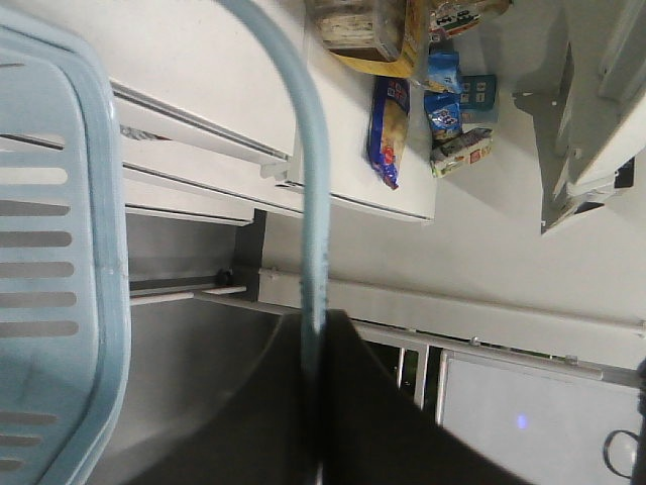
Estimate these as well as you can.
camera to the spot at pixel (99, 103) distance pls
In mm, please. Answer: 248
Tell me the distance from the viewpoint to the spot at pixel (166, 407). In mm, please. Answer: 1505
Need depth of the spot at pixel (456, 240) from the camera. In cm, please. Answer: 147.4
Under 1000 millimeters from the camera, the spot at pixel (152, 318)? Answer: Nope.
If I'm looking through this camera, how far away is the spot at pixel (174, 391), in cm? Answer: 153.0
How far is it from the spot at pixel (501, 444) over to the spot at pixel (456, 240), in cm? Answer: 57.0
